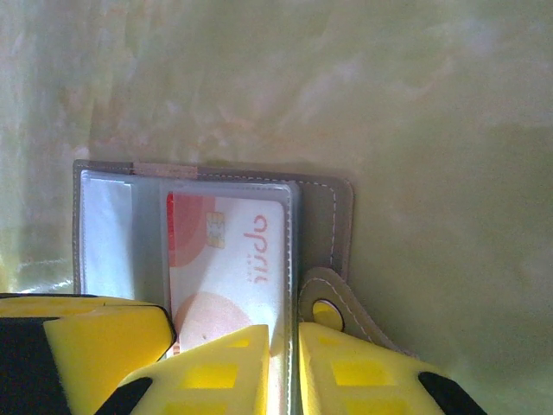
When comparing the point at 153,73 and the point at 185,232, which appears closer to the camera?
the point at 185,232

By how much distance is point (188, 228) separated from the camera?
0.12 metres

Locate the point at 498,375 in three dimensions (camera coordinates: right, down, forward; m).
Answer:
(0.046, 0.035, 0.070)

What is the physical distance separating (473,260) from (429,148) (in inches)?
1.03

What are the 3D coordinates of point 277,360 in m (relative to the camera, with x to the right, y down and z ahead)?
(0.000, 0.044, 0.097)

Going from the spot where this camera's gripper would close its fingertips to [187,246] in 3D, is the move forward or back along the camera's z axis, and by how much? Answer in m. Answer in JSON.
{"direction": "forward", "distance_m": 0.024}

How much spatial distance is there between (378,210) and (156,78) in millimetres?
106

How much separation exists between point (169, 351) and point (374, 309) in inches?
3.28

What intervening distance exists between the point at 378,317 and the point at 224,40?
9.8cm

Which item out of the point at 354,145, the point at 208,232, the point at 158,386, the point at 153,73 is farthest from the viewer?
the point at 153,73

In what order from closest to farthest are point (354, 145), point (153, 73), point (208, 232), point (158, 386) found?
point (158, 386) < point (354, 145) < point (208, 232) < point (153, 73)

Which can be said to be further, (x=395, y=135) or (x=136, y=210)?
(x=136, y=210)

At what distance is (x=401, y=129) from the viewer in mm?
79

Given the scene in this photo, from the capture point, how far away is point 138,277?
14.2 cm

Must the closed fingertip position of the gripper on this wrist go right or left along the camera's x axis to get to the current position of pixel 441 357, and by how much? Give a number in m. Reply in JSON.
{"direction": "right", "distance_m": 0.036}

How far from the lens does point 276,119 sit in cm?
10.1

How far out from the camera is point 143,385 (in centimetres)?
6.1

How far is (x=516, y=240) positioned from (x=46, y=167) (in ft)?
0.83

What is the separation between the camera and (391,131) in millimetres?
80

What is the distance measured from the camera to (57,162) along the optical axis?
20.6 centimetres

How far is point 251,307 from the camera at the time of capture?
0.330 ft

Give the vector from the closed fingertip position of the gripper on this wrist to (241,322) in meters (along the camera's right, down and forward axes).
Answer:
(-0.013, -0.001, 0.011)

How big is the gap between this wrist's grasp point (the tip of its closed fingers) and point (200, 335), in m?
0.04

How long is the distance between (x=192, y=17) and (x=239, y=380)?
0.391 feet

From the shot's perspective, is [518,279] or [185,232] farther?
[185,232]

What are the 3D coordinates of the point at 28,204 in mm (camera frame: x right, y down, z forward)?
(-184, -3, 245)

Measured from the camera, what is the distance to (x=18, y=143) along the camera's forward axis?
248 mm
